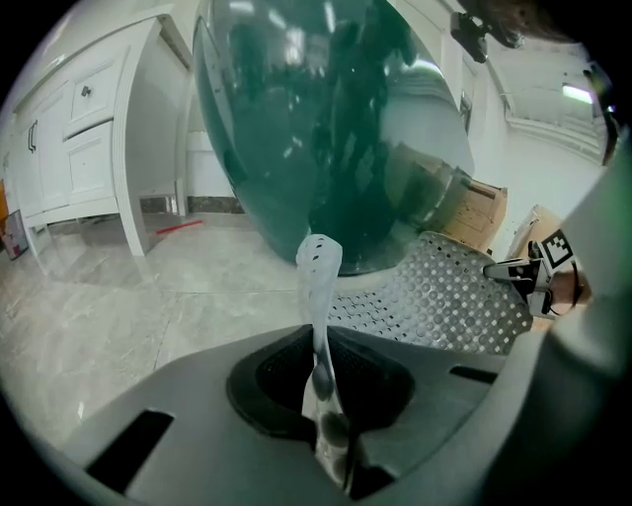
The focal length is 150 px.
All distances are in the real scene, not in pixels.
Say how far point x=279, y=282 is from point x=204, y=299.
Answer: That's roughly 7.4 inches.
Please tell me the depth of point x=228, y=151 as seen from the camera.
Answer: Roughly 10.2 inches from the viewpoint.
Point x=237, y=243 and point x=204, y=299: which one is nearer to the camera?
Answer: Looks like point x=204, y=299.
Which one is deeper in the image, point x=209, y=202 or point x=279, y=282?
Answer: Point x=209, y=202 is deeper.
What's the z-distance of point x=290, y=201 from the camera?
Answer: It's about 11.9 inches away.
